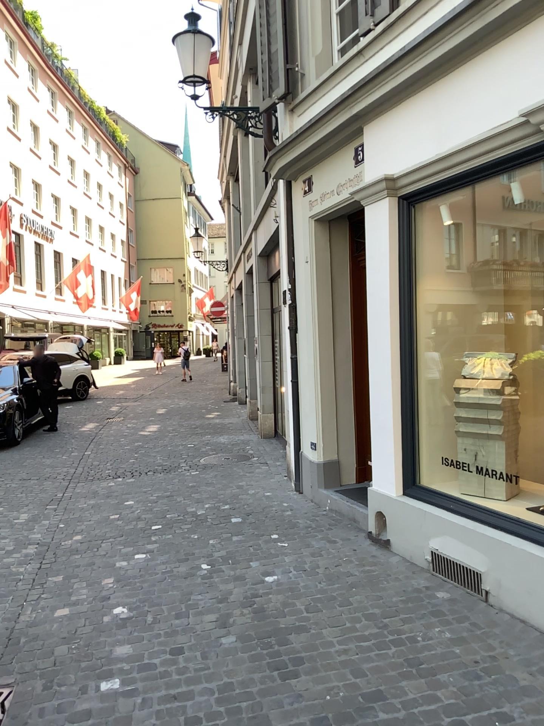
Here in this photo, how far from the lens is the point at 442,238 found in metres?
4.42

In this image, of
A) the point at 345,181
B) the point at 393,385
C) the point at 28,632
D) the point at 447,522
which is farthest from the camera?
the point at 345,181

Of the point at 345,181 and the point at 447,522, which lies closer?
the point at 447,522

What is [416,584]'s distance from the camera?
12.5 feet

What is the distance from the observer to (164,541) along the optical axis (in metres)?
4.92

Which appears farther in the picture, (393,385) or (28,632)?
(393,385)

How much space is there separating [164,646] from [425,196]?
11.1 ft

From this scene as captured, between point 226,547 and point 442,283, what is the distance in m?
2.58

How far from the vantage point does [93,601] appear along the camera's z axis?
12.7 ft

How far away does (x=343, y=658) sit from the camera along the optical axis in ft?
9.88

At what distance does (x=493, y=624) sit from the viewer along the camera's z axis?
3242 mm

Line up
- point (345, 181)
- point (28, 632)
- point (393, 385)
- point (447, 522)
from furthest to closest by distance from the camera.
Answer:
point (345, 181) > point (393, 385) > point (447, 522) > point (28, 632)

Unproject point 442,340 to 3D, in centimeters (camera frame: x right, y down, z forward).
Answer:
(122, -15, 434)

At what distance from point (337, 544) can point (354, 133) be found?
3.17m

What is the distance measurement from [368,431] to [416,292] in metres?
1.18

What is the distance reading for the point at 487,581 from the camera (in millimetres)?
3543

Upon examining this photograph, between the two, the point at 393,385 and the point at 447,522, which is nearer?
the point at 447,522

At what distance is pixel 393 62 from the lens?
3.93 m

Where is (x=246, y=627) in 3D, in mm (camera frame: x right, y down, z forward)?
(-150, 1493, 3391)

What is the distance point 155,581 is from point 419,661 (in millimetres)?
1918

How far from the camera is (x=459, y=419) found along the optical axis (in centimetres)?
423

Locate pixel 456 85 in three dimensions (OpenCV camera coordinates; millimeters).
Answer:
(1107, -1666, 3646)

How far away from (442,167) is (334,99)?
123cm
